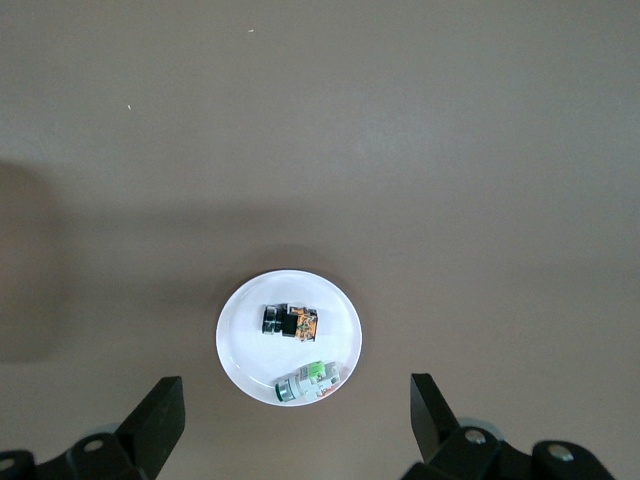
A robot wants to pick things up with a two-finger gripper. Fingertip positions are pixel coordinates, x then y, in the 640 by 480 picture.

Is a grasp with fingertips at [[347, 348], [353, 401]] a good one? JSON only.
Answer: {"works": false, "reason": "slips"}

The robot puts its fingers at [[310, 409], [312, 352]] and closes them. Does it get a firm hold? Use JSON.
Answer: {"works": true}

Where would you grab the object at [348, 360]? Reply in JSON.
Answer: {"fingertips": [[289, 411], [297, 357]]}

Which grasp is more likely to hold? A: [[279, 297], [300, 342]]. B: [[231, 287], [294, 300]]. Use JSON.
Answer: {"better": "A", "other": "finger_hits_object"}

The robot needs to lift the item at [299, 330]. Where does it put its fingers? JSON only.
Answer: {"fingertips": [[286, 338], [292, 296]]}

